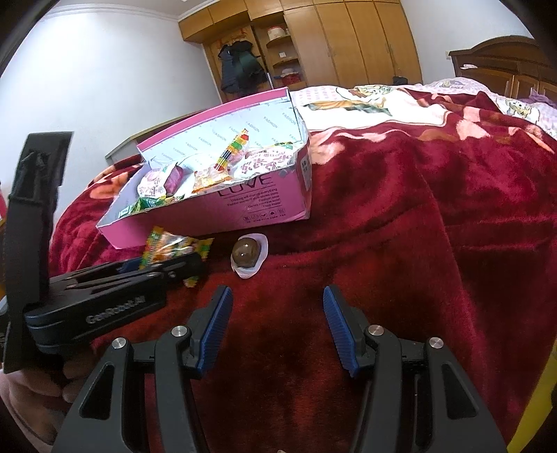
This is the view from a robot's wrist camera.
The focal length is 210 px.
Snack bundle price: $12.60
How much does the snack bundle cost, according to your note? The snack bundle costs $12.60.
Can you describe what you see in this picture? A pink-sided box holding colourful packets sits on a dark red blanket in a bedroom, with a small round brown-and-white object and a shiny yellow packet near it, black gripper parts in the foreground, and wooden cupboards behind.
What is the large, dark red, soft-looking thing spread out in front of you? It is a plush blanket covering what looks like a bed.
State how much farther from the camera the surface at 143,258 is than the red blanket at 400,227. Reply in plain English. 4.1 cm more distance.
